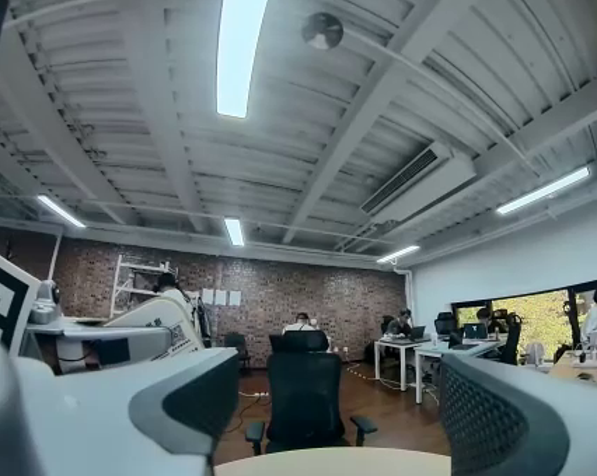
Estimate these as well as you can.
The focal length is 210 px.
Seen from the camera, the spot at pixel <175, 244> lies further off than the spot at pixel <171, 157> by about 2.0 metres.
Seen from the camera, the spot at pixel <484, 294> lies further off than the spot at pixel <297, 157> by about 0.6 metres.
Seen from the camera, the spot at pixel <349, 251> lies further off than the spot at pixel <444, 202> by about 2.4 metres.
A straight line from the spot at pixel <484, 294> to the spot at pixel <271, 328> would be 4.3 metres long.
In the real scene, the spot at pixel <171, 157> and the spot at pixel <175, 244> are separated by 2.5 metres, point to point.
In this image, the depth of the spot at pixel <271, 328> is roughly 4.1 metres.
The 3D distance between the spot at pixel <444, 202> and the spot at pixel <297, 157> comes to 2.0 metres.
